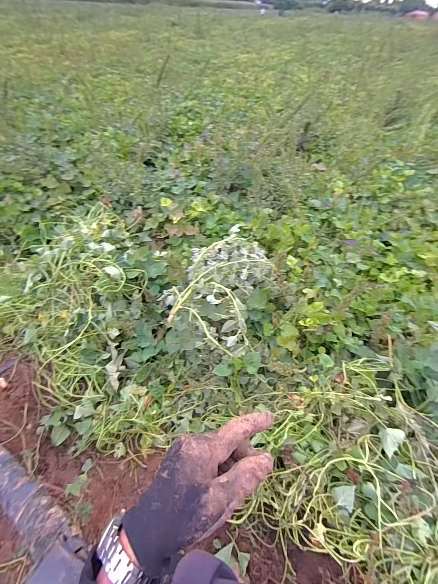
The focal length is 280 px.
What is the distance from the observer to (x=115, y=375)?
1.417m

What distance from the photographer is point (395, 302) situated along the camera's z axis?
58.25 inches

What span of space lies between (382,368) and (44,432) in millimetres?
1550

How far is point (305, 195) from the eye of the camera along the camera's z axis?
210.9 cm

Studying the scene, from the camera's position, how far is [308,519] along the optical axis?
999 millimetres

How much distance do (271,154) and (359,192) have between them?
80.1 cm

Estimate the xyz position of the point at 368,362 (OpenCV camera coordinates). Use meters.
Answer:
(0.689, 0.326, 1.272)

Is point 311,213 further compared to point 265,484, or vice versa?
point 311,213

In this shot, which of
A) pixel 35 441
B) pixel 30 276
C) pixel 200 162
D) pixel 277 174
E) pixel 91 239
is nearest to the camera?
pixel 35 441

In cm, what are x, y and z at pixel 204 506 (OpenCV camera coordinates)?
(-1.2, 18.5, 23.9)

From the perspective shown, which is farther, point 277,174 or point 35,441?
point 277,174

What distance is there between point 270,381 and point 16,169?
2.483 m

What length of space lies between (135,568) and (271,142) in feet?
8.232

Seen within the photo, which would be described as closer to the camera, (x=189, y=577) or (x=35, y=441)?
(x=189, y=577)

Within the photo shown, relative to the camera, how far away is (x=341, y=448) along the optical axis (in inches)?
43.49

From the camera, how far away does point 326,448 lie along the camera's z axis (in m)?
1.110

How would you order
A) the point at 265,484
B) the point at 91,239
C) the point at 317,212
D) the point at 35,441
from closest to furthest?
1. the point at 265,484
2. the point at 35,441
3. the point at 91,239
4. the point at 317,212

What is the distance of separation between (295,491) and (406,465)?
436 millimetres

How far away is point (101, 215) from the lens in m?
1.926

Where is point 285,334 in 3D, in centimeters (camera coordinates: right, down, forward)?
(30.6, 19.4, 126.3)

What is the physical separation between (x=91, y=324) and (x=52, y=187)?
4.811 ft

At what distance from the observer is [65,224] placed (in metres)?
1.803

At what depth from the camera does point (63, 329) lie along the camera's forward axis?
147.5 cm
